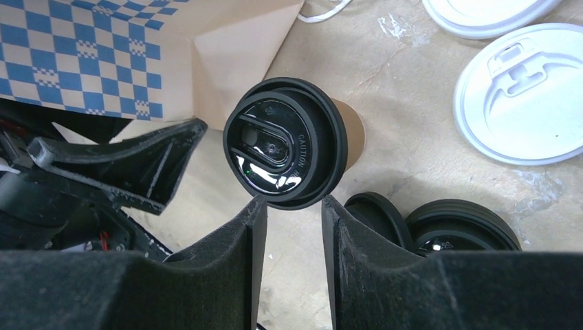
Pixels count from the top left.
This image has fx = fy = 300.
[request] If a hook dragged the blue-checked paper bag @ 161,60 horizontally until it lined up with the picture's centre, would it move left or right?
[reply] right
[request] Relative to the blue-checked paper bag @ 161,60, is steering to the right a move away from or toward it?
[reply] away from
